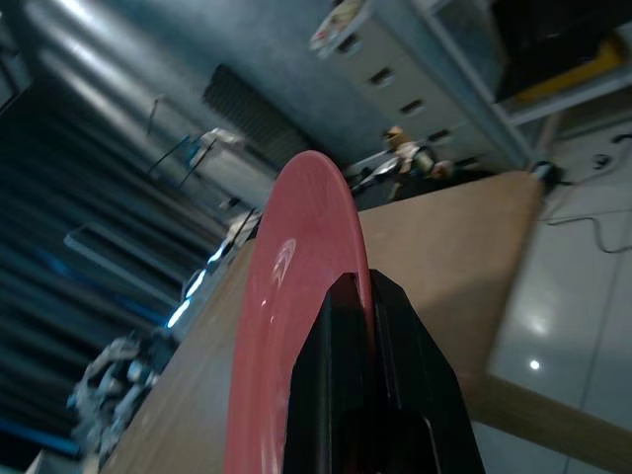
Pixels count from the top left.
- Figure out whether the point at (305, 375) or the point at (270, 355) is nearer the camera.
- Between the point at (270, 355) and the point at (305, 375), the lens is nearest to the point at (305, 375).
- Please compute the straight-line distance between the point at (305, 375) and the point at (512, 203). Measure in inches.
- A string stretched from the point at (305, 375) to the point at (512, 203) would measure 8.3 inches.
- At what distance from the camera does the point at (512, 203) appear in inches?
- The point at (512, 203) lies at roughly 9.4 inches from the camera.
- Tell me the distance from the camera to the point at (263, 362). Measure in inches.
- Seen from the camera, the point at (263, 362) lies at a depth of 8.4 inches.
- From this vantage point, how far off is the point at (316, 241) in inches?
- The point at (316, 241) lies at roughly 7.1 inches from the camera.
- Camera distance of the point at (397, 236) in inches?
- The camera depth at the point at (397, 236) is 13.2 inches.
